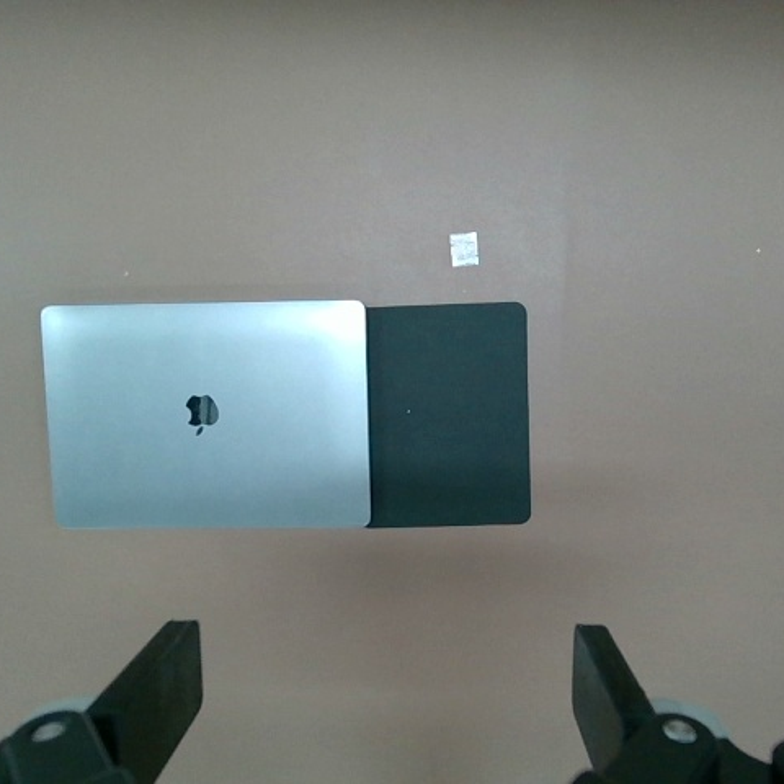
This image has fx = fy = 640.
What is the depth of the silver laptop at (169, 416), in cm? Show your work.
Physical size ≈ 30.0 cm
Opposite edges: (47, 418), (366, 413)
Size in pixels = √((366 - 47)² + (418 - 413)²) = 319 px
Depth = focal length × physical size / size in pixels = 640 × 30.0 / 319 = 60.2 cm
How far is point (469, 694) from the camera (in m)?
0.613
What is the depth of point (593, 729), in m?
0.127
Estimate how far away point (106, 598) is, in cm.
61.6
